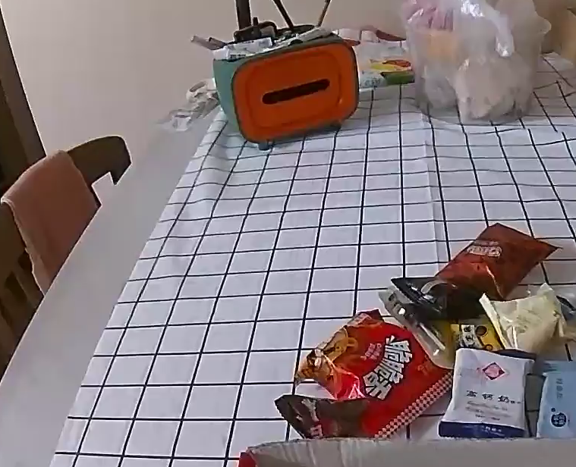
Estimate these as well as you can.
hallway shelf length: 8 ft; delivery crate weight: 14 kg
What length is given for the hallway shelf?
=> The hallway shelf is listed as 8 ft long.
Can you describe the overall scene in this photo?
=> A table covered with a white cloth with a dark grid pattern holds a pile of packaged snacks at the lower right. An orange and green box with a dark slot stands near the far end, next to a clear container with a plastic bag. A wooden chair with a pinkish cloth over it is at the left.
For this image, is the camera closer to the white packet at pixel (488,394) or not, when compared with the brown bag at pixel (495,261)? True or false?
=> True
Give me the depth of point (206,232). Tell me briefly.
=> Maybe 27.0 inches.
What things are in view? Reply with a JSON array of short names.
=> ["table with grid-patterned cloth", "wooden chair", "pinkish cloth", "orange and green box", "clear container with plastic bag", "red snack packets", "white and blue packet", "light blue packet", "cream packet", "dark packet", "edge of a cardboard box"]
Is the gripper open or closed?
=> Can't tell; no gripper is visible.
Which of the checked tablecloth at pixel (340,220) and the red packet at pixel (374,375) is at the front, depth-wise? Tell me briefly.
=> The red packet is nearer the lens.
